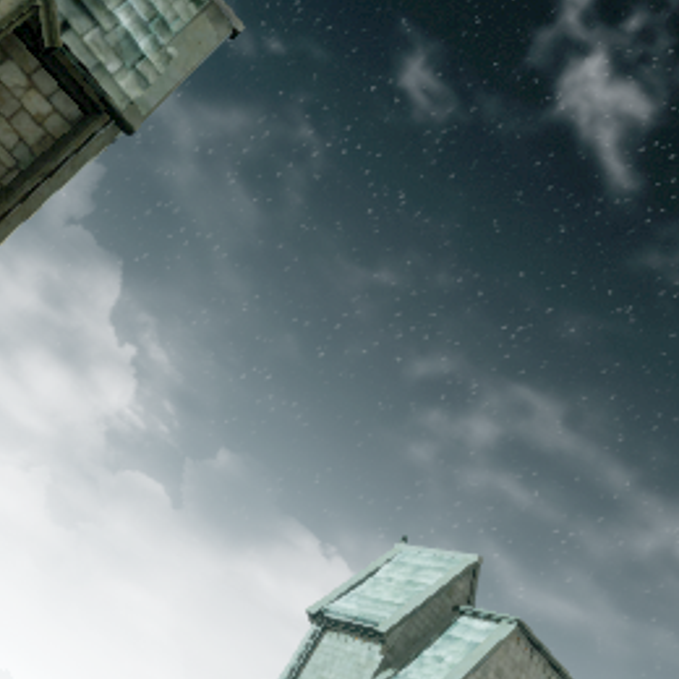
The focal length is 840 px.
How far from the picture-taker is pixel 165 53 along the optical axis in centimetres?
1694

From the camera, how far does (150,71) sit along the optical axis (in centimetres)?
1635

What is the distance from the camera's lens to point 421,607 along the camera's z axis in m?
34.7

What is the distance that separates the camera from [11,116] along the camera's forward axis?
14.1m

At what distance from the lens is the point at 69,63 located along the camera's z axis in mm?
14609

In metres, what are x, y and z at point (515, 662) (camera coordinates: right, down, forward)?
(7.20, 13.19, 33.24)

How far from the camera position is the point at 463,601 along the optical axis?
36.4m

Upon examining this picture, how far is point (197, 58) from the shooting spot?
17.7 meters

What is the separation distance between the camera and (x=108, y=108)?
48.9ft

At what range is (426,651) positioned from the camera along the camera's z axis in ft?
111
